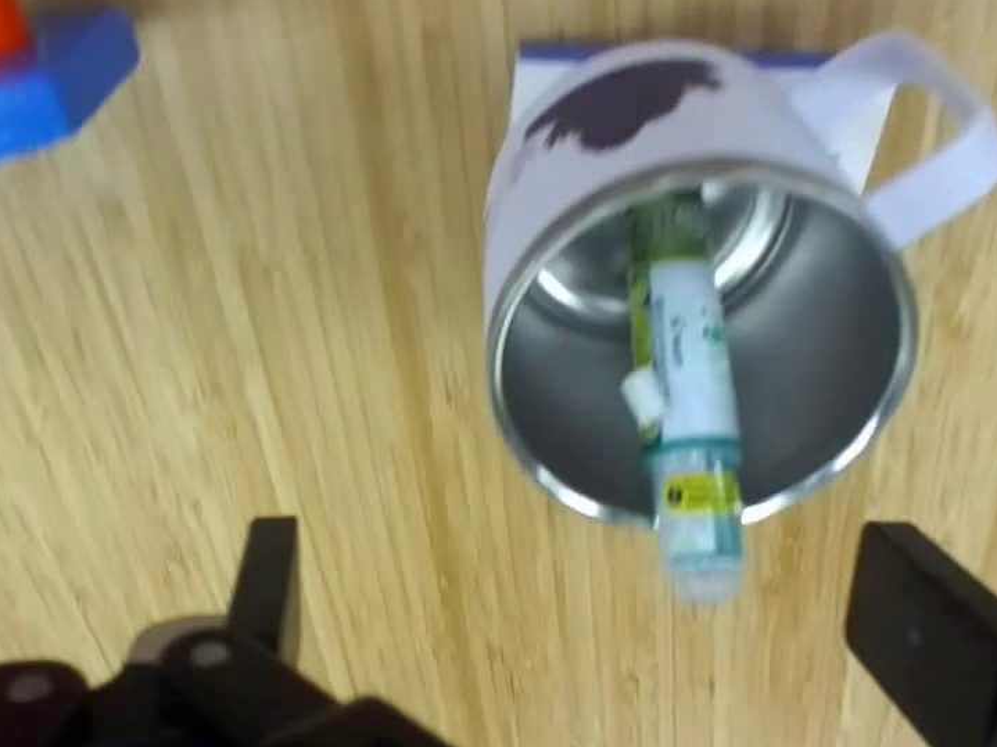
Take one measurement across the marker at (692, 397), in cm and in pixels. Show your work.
True span ≈ 2.4 cm
Endpoints: (630, 407), (734, 391)
Span in the image = √((734 - 630)² + (407 - 391)²) = 105 px
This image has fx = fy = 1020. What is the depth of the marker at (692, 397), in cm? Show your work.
Distance = focal length · true span / span in the image = 1020 · 2.4 / 105 = 23.3 cm
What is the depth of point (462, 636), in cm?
43.1
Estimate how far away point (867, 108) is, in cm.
27.5
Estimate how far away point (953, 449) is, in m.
0.35
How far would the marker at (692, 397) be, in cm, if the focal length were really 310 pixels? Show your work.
Distance = focal length · true span / span in the image = 310 · 2.4 / 105 = 7.1 cm
